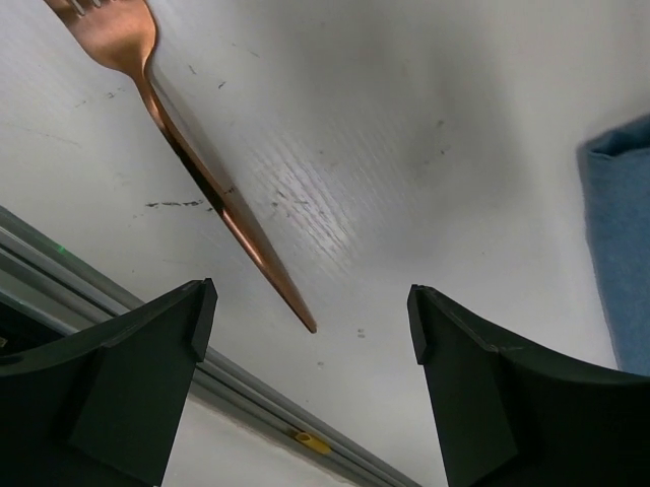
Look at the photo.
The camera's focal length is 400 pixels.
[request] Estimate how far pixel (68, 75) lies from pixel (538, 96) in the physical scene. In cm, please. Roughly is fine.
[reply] Around 16 cm
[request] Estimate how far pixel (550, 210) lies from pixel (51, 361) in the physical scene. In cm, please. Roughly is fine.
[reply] Around 19 cm
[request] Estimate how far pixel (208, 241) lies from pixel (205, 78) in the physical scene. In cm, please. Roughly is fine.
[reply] Around 8 cm
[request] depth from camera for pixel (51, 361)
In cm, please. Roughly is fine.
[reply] Around 7 cm
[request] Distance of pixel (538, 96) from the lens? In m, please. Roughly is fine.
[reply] Around 0.14 m
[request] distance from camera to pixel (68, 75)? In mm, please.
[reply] Around 133 mm
